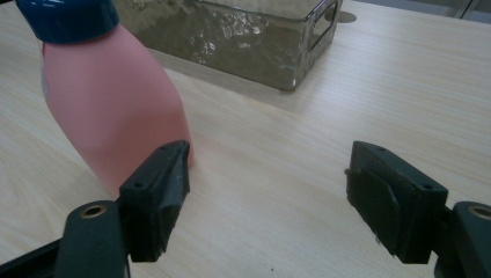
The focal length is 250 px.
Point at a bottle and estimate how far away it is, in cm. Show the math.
Location: (111, 95)
Edge pixels: (50, 111), (140, 43)
Size in the image = sqrt((140 - 50)^2 + (111 - 43)^2) = 113 px
Real size ≈ 5.9 cm
Depth = focal length * real size / size in the image = 250 * 5.9 / 113 = 13.1 cm
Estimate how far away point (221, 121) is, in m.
0.24
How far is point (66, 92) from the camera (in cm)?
12.1
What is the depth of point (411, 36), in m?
0.36
